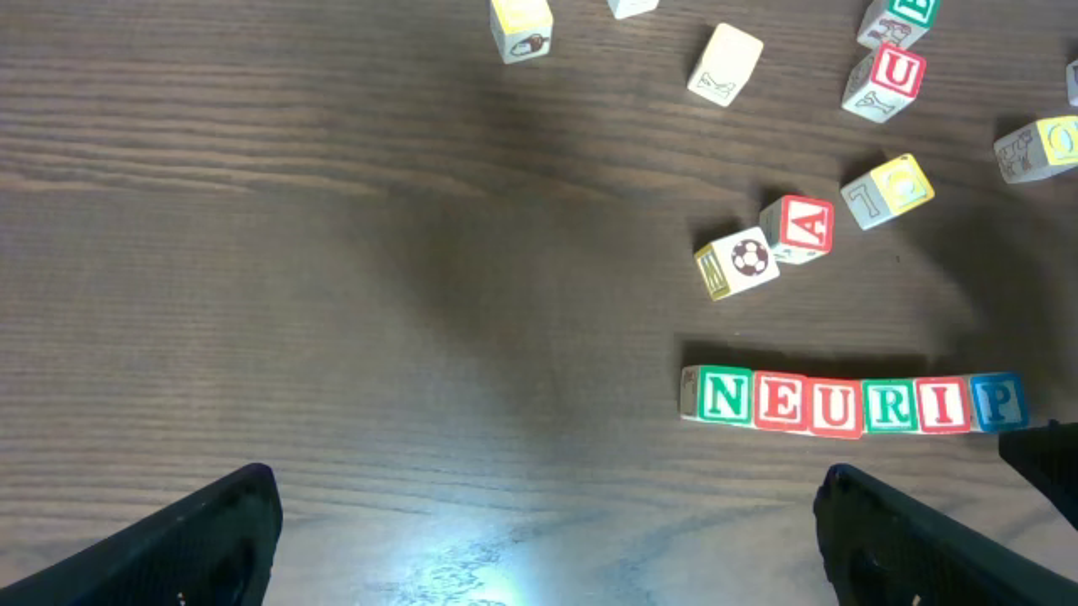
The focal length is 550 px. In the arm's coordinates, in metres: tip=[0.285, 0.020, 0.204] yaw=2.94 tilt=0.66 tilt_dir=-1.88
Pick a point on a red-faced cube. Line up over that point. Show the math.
Red-faced cube: pixel (836, 409)
Going straight down, the gripper lands at: (509, 439)
Offset right in the picture: about 0.171 m
Offset up in the picture: about 0.018 m
Picture right, in the arm's axes = (cos(yaw), sin(yaw)) = (cos(2.94), sin(2.94)) = (-0.980, 0.200)
Picture up, in the arm's axes = (-sin(yaw), cos(yaw)) = (-0.200, -0.980)
Move = offset right * picture right + offset up * picture up = 0.171 * (-0.980, 0.200) + 0.018 * (-0.200, -0.980) = (-0.171, 0.017) m
New position = tip + move = (0.285, 0.020) + (-0.171, 0.017) = (0.114, 0.037) m
Length of the move = sqrt((-0.171)^2 + 0.017^2) = 0.172 m
Lined up before the move (within 0.02 m)? 0.172 >= 0.02, so no
